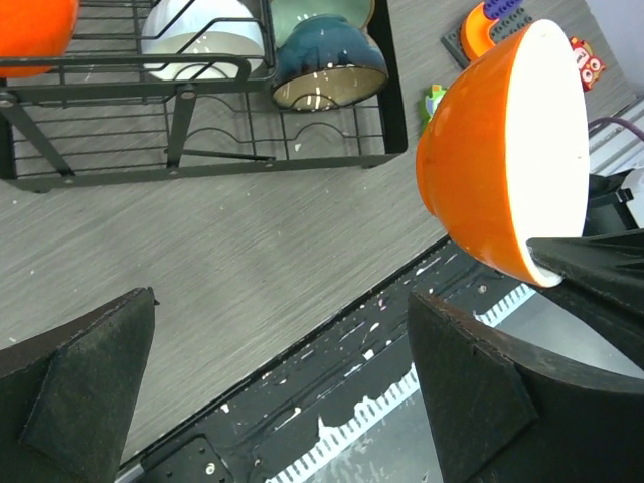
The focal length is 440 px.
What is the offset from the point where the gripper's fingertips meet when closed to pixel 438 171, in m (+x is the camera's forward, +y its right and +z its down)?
(0.046, 0.065, -0.049)

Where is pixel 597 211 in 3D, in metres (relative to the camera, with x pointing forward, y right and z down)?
(0.478, 0.288, -0.031)

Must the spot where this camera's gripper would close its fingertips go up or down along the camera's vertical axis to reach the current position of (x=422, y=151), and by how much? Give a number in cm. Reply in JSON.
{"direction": "up", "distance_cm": 6.1}

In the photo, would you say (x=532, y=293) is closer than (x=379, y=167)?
No

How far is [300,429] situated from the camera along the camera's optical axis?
49.3 centimetres

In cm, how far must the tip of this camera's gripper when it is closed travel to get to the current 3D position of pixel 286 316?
35.9

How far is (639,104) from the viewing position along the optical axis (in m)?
0.70

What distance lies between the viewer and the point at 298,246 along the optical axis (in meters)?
0.51

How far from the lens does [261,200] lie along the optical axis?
50.0 cm

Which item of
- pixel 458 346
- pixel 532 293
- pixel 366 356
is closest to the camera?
pixel 458 346

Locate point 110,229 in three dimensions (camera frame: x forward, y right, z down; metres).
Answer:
(0.444, -0.225, -0.012)

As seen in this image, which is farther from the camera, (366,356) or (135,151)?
(366,356)

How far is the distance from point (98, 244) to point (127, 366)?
1.215 ft

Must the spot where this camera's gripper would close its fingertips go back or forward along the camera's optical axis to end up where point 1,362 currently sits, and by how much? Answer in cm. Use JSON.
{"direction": "back", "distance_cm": 7.3}

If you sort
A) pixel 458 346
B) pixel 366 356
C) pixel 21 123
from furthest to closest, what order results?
pixel 366 356
pixel 21 123
pixel 458 346

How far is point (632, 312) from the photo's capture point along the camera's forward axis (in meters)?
0.19

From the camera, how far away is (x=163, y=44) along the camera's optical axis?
1.214 ft

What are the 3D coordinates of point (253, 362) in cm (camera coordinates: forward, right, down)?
(48.4, -7.8, 13.6)

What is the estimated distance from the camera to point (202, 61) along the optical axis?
0.749 feet

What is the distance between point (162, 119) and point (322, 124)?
7.32 inches

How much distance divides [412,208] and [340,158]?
146 millimetres

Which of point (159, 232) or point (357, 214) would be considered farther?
point (357, 214)

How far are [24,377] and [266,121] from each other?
462 millimetres

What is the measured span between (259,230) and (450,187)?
1.090ft

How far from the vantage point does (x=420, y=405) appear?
0.55 meters

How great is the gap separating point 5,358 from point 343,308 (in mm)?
461

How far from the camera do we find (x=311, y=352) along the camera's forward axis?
0.51 m
